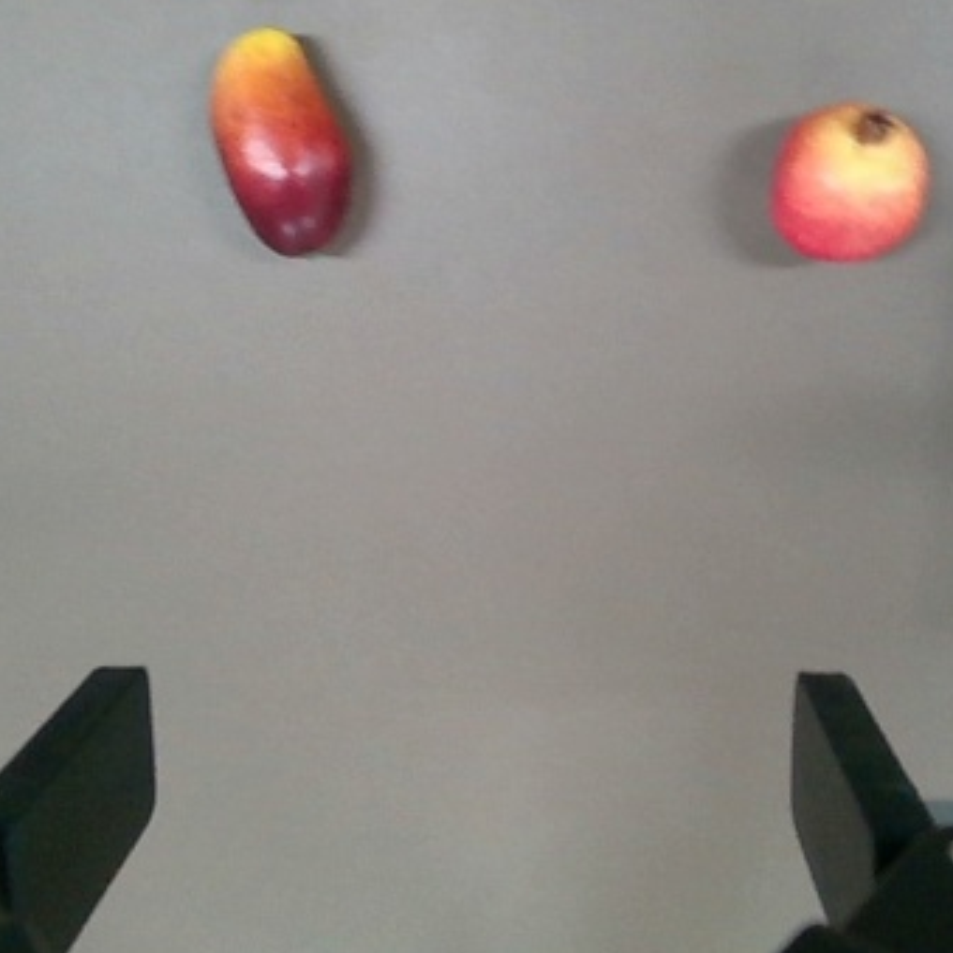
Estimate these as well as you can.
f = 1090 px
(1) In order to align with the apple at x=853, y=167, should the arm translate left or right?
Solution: right
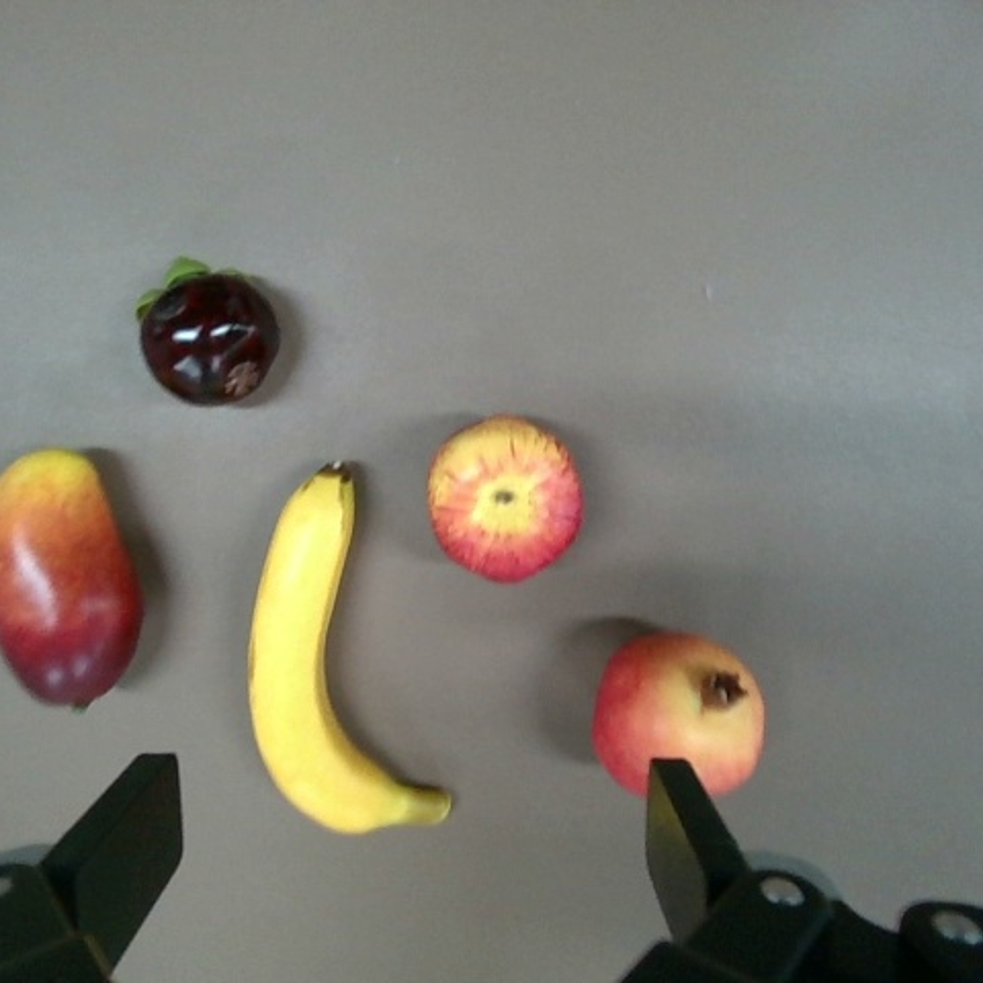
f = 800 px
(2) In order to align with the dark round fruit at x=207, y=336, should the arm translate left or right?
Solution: left
